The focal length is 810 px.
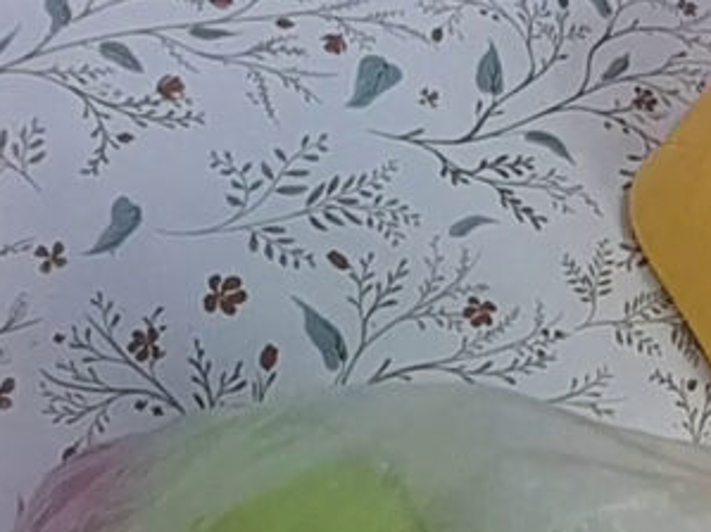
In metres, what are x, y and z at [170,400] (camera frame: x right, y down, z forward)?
(-0.068, 0.048, 0.288)

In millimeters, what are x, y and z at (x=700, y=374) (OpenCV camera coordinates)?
(161, 49, 354)

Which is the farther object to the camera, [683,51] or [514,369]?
[683,51]

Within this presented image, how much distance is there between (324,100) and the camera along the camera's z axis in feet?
1.14

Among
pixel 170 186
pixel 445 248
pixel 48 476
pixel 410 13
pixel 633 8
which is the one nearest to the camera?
pixel 48 476

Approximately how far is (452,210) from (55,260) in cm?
16.5

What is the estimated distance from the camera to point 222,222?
317 mm

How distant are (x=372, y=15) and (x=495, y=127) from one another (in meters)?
0.08

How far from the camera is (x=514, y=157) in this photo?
1.199ft

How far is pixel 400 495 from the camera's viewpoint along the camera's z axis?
16.1 cm

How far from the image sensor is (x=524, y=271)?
0.35 m

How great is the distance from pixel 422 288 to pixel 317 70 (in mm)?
109

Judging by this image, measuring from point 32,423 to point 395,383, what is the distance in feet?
0.45

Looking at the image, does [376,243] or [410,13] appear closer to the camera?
[376,243]

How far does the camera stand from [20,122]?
12.16 inches

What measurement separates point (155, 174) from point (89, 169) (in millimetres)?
27

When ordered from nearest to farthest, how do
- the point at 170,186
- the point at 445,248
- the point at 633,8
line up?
the point at 170,186, the point at 445,248, the point at 633,8

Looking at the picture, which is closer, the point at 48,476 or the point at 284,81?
the point at 48,476

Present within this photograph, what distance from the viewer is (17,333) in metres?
0.28

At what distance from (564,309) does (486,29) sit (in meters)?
0.15

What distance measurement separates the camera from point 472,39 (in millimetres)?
384

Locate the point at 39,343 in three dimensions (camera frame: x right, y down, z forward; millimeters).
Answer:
(-116, 26, 282)

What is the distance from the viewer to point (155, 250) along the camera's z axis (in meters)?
0.31
